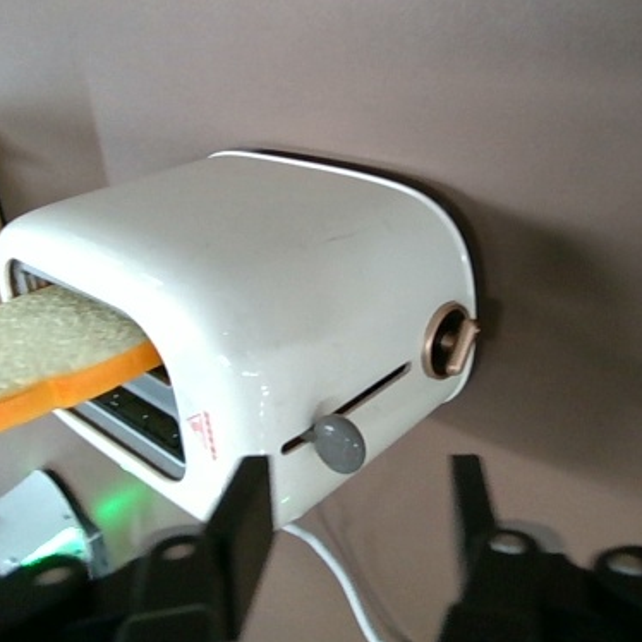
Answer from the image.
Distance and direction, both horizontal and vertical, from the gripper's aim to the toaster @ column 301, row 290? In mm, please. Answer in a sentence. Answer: Move the gripper 34 millimetres left and 19 millimetres up.
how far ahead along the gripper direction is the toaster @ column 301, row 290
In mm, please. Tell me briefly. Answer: Around 119 millimetres forward.
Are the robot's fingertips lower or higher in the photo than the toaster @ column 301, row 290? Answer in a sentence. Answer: In the photo, the robot's fingertips appear lower than the toaster @ column 301, row 290.
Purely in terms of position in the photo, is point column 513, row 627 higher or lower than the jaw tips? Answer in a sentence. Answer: In the photo, point column 513, row 627 appears lower than the jaw tips.
